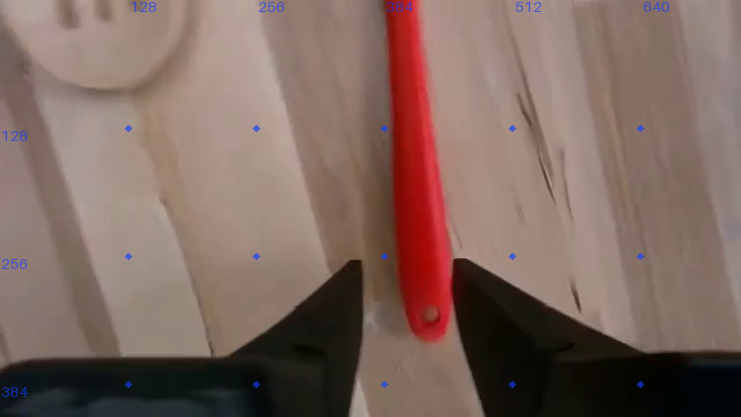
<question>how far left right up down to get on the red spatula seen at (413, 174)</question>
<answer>You'd go 0.001 m right and 0.023 m up.</answer>
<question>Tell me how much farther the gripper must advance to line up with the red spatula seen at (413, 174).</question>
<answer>0.025 m ahead.</answer>
